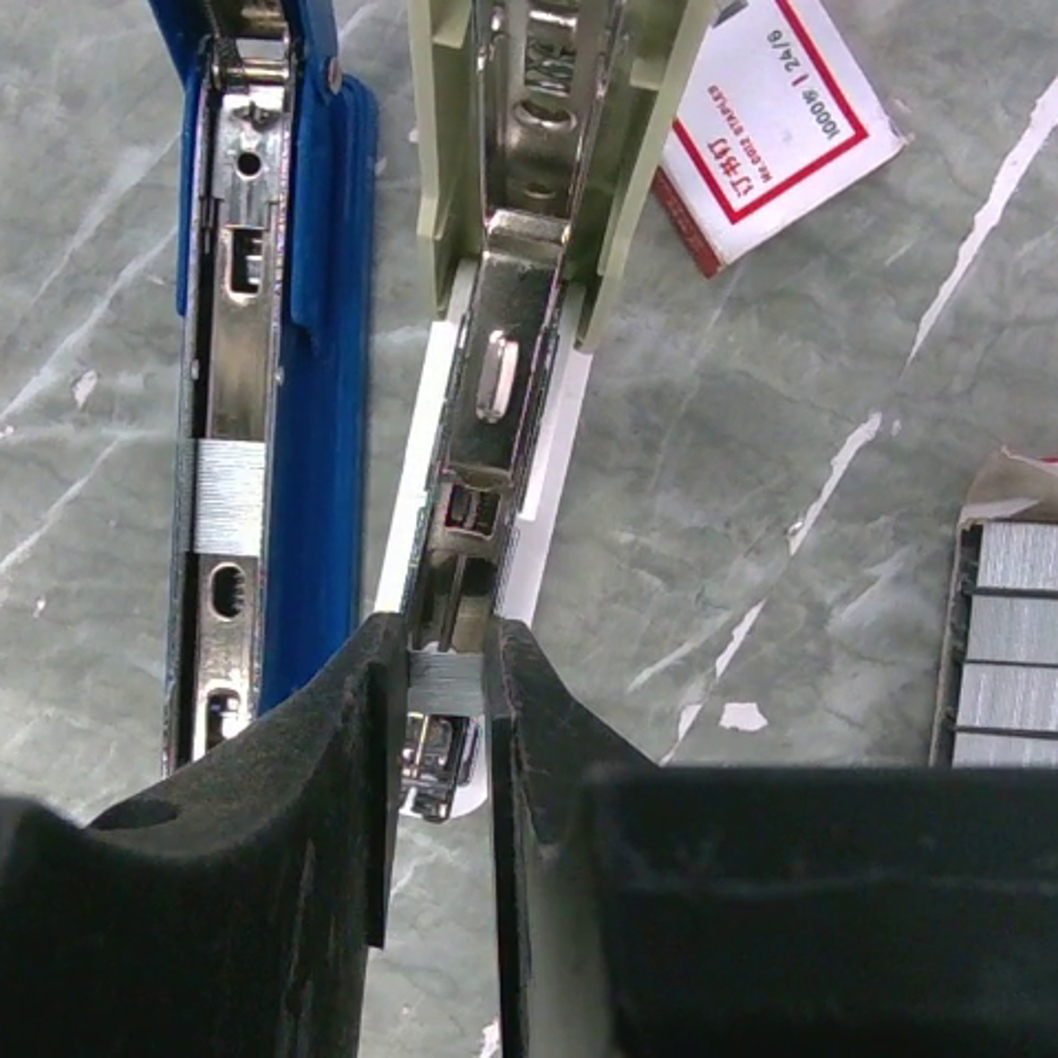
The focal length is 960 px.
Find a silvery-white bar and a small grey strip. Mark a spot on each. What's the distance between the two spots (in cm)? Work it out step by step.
Silvery-white bar: at (1015, 699), depth ≈ 17.9 cm
Small grey strip: at (230, 461), depth ≈ 16.0 cm
Difference in the image plane ≈ 14.9 cm
Depth difference = 17.9 - 16.0 = 1.9 cm
Total distance = √(difference in the image plane² + depth difference²) = √(14.9² + 1.9²) = 15.0 cm
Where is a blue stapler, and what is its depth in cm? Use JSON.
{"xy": [283, 115], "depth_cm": 15.4}
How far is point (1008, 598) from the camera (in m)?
0.177
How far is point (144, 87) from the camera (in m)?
0.181
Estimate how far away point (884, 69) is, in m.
0.174
